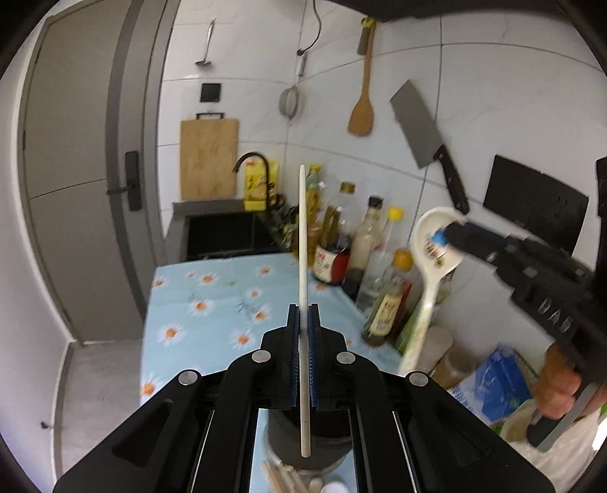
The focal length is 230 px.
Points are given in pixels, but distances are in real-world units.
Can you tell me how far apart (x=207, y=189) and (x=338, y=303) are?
2.522 ft

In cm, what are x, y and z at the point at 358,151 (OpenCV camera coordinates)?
(13.9, -26.7, 55.9)

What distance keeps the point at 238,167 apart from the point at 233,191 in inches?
8.97

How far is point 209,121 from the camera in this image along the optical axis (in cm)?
81.0

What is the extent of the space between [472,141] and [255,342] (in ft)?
1.708

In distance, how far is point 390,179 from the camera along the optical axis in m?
0.476

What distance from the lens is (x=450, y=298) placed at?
0.362 meters

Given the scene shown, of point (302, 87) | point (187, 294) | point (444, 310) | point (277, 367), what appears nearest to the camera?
point (277, 367)

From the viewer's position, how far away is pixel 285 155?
1036 mm

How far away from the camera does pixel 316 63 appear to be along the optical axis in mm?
669

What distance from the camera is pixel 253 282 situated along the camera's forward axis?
0.569 meters

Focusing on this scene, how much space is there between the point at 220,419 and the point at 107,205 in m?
1.203

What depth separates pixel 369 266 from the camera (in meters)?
0.492

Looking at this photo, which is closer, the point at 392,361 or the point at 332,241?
the point at 392,361

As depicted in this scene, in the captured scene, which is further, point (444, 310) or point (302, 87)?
point (302, 87)

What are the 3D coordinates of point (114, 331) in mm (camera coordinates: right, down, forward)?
(-1244, 503, 1082)

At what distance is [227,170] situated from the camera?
0.946m

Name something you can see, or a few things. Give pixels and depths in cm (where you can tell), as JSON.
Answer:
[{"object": "black utensil holder", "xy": [326, 442], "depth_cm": 13.3}, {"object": "pale chopstick", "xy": [302, 243]}, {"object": "daisy-print cloth", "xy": [213, 303], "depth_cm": 48.0}, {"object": "spoon", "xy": [431, 273], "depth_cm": 13.8}]
